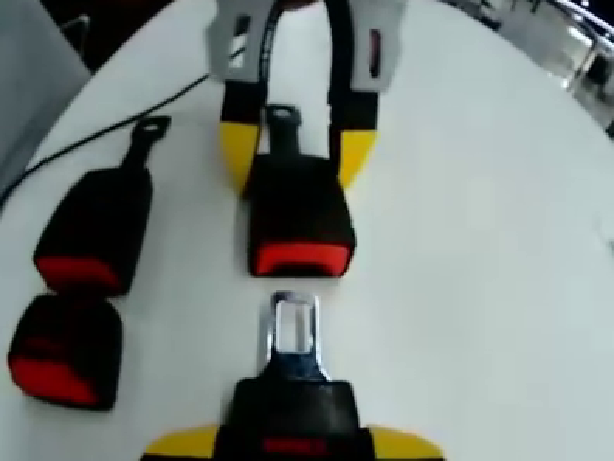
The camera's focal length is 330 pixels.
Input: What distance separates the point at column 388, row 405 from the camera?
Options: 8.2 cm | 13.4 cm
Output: 13.4 cm
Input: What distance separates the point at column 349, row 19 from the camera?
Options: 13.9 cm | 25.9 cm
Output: 13.9 cm
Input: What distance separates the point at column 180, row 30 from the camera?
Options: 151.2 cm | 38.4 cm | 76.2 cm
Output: 38.4 cm
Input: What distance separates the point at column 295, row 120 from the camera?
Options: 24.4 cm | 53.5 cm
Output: 24.4 cm
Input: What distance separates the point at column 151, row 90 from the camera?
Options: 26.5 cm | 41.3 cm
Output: 26.5 cm
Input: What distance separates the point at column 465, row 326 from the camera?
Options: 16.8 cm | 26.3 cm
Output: 16.8 cm
